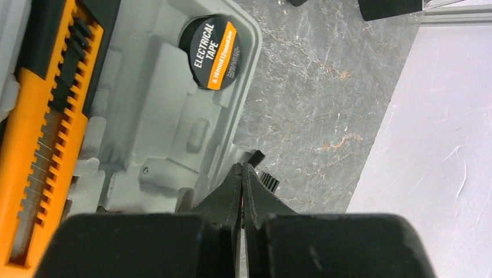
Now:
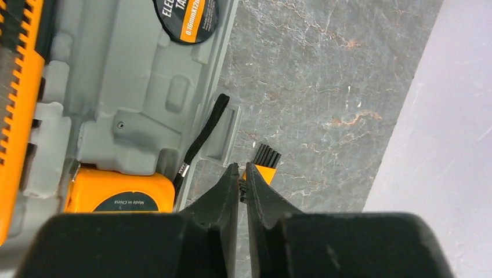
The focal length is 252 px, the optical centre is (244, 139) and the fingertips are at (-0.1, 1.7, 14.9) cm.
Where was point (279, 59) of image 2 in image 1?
[284, 93]
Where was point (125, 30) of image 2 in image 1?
[160, 85]
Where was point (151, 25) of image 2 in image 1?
[183, 76]
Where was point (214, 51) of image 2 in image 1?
[235, 96]
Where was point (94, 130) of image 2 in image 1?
[124, 179]
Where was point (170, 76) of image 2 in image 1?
[193, 120]
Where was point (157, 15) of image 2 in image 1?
[190, 67]
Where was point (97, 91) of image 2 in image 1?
[130, 142]
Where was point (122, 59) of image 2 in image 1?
[155, 110]
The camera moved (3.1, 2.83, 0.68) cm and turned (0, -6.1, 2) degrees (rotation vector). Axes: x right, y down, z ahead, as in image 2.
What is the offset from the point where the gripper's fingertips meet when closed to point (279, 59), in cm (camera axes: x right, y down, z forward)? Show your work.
Same point in image 1: (284, 93)
Lens distortion: small
Without the rotation = (284, 93) rotated by (0, 6.1, -2) degrees = (310, 90)
Shift in x = 310 - 279 = 31 px
Pixels from centre = 310 - 244 = 66 px
Depth = (focal length * move right - pixels from centre * move ahead) / shift = (252 * 3.1 - 66 * 0.68) / 31 = (781.2 - 44.88) / 31 = 736.32 / 31 = 23.8 cm
Right of the camera = (x - centre x) * depth / focal length = (279 - 244) * 23.8 / 252 = 3.3 cm
Down from the camera = (y - centre y) * depth / focal length = (59 - 139) * 23.8 / 252 = -7.6 cm
Offset = (right, down, depth) - fingertips = (3.3, -7.6, 23.8) - (-0.1, 1.7, 14.9) = (3.4, -9.3, 8.9) cm
Between the fingers? no
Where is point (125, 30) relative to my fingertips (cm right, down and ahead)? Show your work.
Same point in image 1: (160, 85)
Lens distortion: small
Without the rotation = (160, 85) rotated by (0, 6.1, -2) degrees = (187, 89)
Shift in x = 187 - 125 = 62 px
Pixels from centre = 187 - 244 = -57 px
Depth = (focal length * move right - pixels from centre * move ahead) / shift = (252 * 3.1 - (-57) * 0.68) / 62 = (781.2 - (-38.76)) / 62 = 819.96 / 62 = 13.2 cm
Right of the camera: about -6.4 cm
Down from the camera: about -5.8 cm
Offset = (right, down, depth) - fingertips = (-6.4, -5.8, 13.2) - (-0.1, 1.7, 14.9) = (-6.3, -7.5, -1.7) cm
Between the fingers? no
